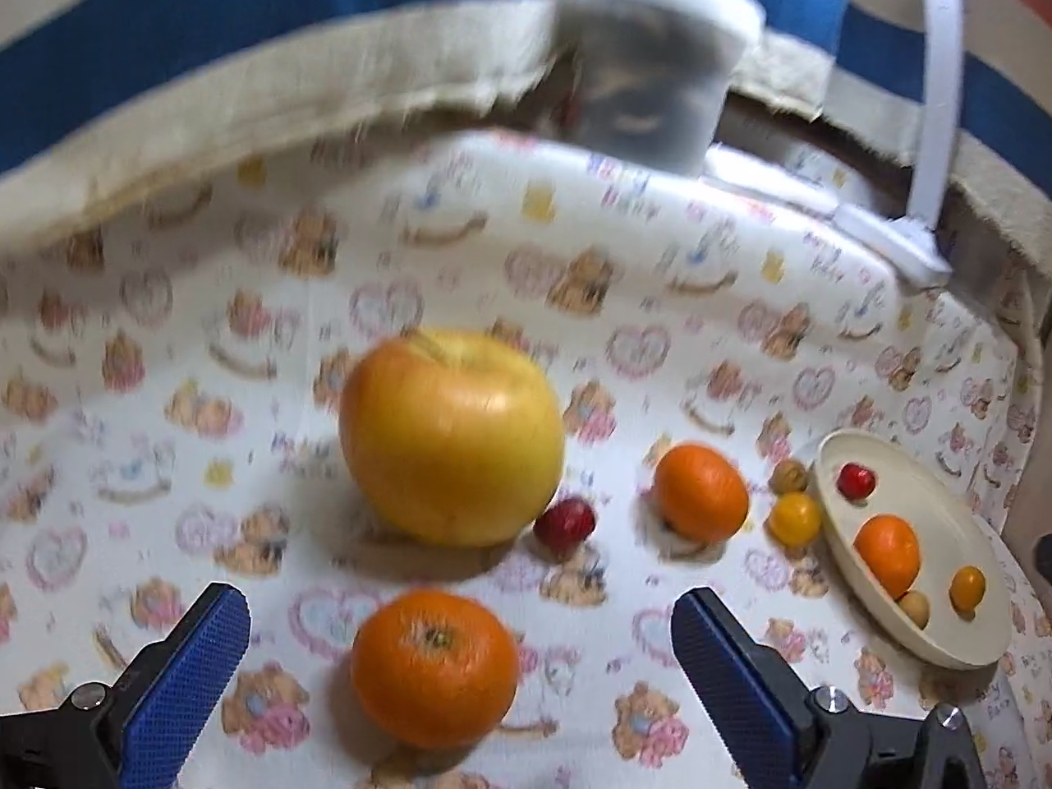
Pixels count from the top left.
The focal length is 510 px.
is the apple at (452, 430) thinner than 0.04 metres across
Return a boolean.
false
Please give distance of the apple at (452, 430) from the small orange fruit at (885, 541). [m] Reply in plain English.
Just about 0.226 metres.
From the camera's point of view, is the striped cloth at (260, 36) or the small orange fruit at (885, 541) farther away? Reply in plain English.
I think the small orange fruit.
